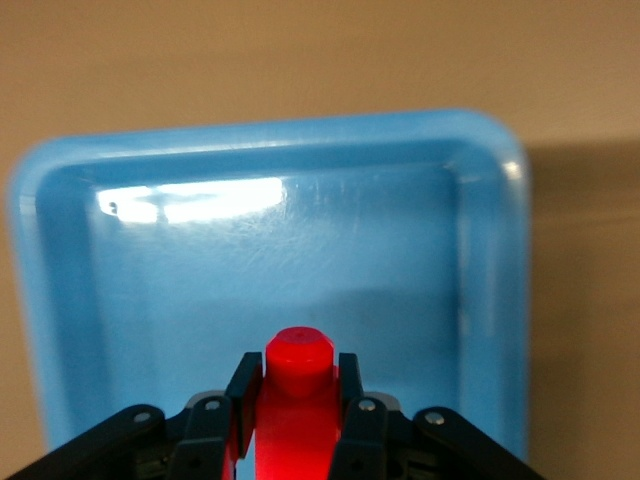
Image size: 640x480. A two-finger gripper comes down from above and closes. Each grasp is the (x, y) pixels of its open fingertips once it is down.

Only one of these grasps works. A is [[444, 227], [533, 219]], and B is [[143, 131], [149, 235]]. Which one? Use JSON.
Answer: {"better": "A", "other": "off_balance"}

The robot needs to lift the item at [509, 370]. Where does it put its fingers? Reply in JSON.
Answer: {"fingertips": [[265, 108], [270, 188]]}

